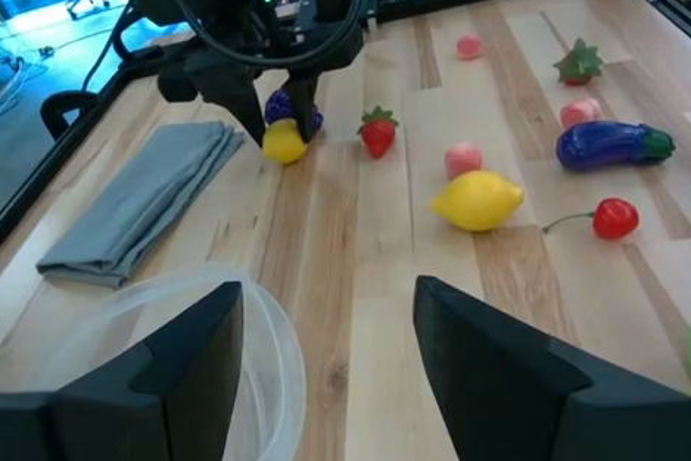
Would a 10 inches advance of the TCP along its approach vector fall short of the red strawberry at (376, 131)? True or false? True
What is the depth value of the container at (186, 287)? Give it in inches. A rough figure will do. 16 inches
How far forward along the tool axis does the grey-blue cloth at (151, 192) sit relative to the gripper's fingertips? Give it in inches. A rough figure will do. 15 inches
